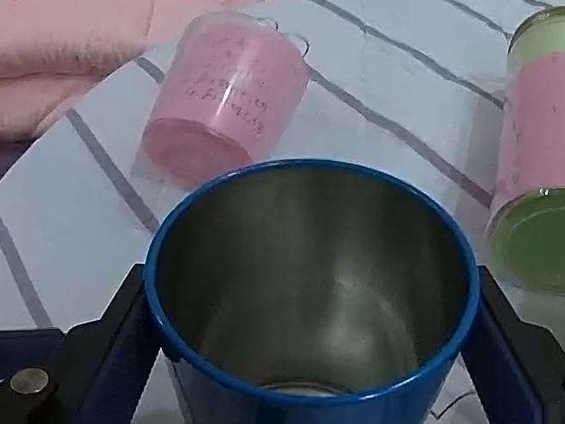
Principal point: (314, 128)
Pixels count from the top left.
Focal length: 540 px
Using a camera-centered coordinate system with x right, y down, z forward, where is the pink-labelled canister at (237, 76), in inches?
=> [-1.2, -1.1, 9.2]
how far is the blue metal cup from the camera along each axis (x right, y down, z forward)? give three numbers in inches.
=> [0.1, 1.6, 5.3]
